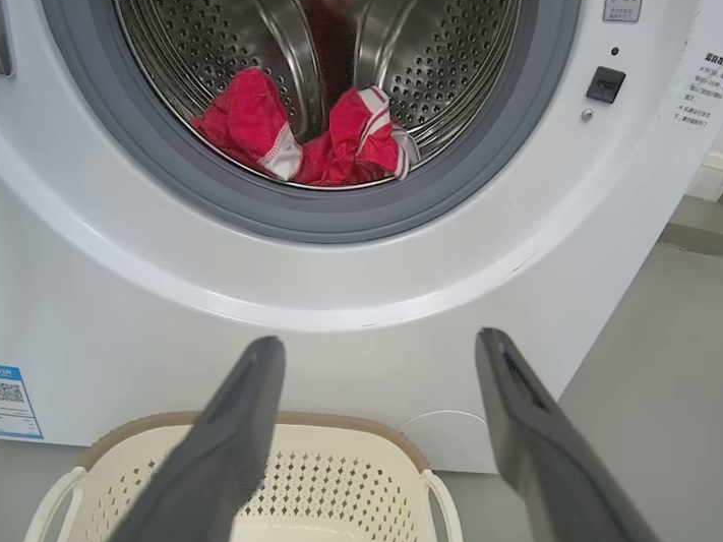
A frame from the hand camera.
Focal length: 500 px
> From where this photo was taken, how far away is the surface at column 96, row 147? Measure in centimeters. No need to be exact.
35 cm
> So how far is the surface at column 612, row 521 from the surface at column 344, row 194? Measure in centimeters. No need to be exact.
38 cm
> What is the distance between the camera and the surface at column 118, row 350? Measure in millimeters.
436 mm
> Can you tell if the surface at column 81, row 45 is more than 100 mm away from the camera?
yes
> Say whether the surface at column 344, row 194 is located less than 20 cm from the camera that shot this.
no
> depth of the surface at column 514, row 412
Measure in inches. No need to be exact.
3 in
